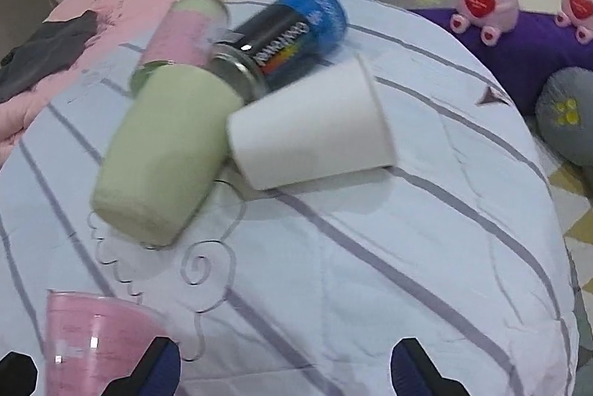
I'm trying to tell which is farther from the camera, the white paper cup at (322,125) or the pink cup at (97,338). I think the white paper cup.
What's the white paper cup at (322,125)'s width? Approximately 56 mm.
